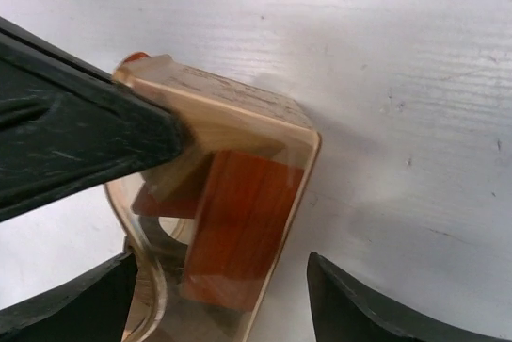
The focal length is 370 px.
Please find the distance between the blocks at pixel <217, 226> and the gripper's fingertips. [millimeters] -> 28mm
